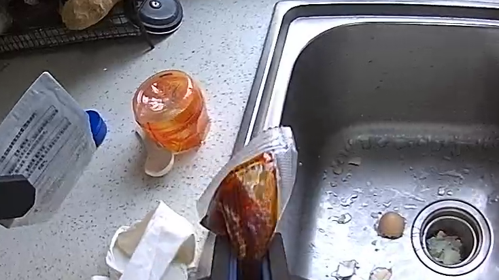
> I want to know how far the orange jar is from the camera. Reply in plain English.
Measured from the camera, the orange jar is 34.8 centimetres away.
> How wide is the orange jar from the gripper's point of view? Reply in plain English.
The real-world width of the orange jar is close to 6.0 centimetres.
